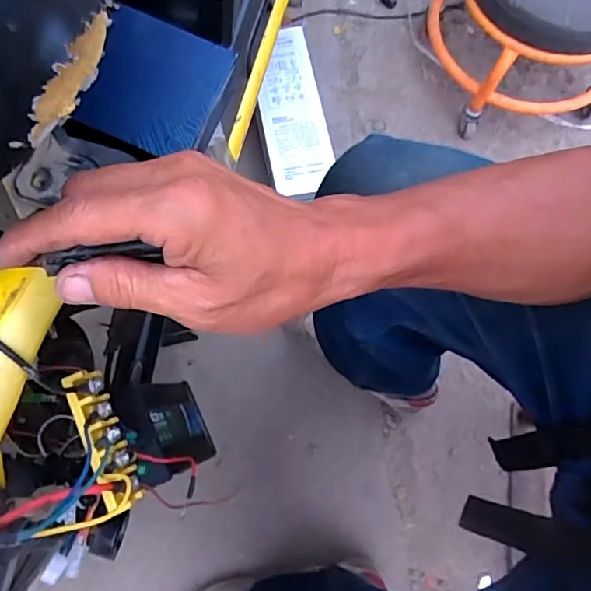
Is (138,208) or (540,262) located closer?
(138,208)

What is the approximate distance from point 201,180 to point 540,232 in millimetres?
199

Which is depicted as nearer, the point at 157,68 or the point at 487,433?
the point at 157,68

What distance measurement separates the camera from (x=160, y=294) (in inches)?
9.18

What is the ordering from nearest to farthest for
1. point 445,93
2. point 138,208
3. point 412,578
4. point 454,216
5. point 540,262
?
point 138,208 < point 454,216 < point 540,262 < point 412,578 < point 445,93

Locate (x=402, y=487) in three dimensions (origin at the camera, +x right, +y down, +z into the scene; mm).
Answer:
(149, 270, 808)

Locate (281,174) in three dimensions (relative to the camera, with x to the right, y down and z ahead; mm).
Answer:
(-24, -194, 828)

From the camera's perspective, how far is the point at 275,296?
245mm

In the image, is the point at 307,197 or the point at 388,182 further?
the point at 307,197

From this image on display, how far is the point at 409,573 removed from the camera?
0.786 meters

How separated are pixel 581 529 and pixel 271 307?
0.323 m

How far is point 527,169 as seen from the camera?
32.7 cm

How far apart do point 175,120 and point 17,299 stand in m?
0.204

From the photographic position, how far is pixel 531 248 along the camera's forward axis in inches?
12.26

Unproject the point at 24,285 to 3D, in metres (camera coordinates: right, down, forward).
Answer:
(-0.137, -0.006, 0.260)

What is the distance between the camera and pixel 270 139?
0.849 metres

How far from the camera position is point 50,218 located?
215 mm

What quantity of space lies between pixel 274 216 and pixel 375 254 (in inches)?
2.22

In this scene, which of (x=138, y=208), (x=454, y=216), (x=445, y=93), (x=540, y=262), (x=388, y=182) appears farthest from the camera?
(x=445, y=93)

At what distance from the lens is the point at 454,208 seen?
0.961 feet

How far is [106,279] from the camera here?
0.232 m

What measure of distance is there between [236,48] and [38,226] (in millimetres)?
423

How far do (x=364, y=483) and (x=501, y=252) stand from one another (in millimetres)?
579
